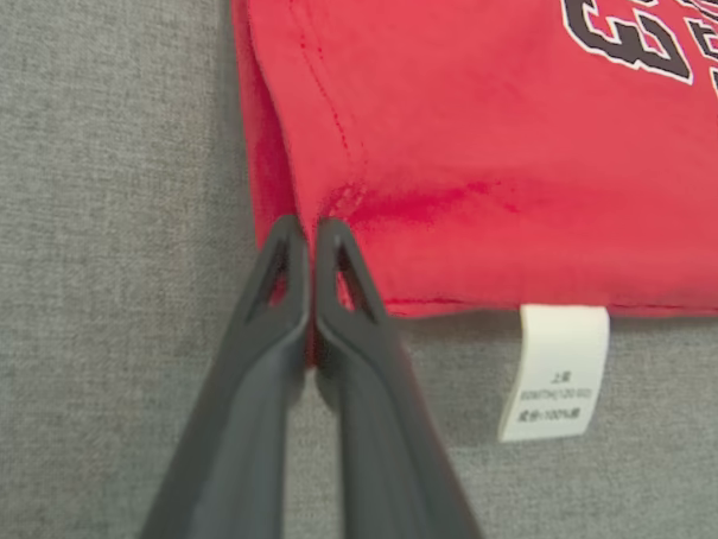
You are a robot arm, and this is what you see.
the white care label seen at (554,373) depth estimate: 15.1 centimetres
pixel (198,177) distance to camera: 13.7 centimetres
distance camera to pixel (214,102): 14.5 centimetres
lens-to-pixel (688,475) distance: 19.6 centimetres
